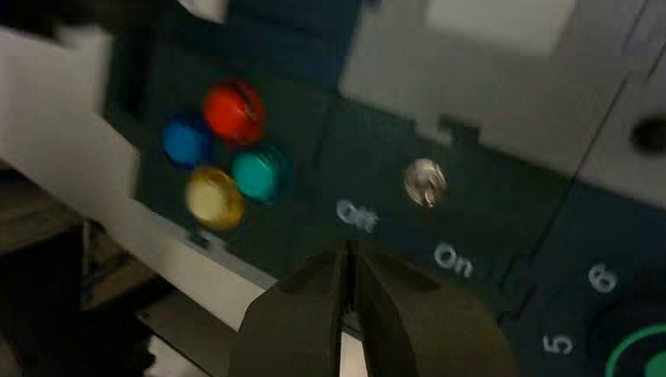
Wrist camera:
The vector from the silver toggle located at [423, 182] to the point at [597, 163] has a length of 6.3 centimetres.
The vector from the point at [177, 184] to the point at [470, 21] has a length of 16.8 centimetres.
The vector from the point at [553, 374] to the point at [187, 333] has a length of 44.5 centimetres.
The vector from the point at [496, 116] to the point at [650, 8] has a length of 5.7 centimetres.
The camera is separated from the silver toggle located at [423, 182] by 16.3 centimetres.
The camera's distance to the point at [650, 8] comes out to 12.6 centimetres.
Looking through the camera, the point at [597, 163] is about 13.9 centimetres away.
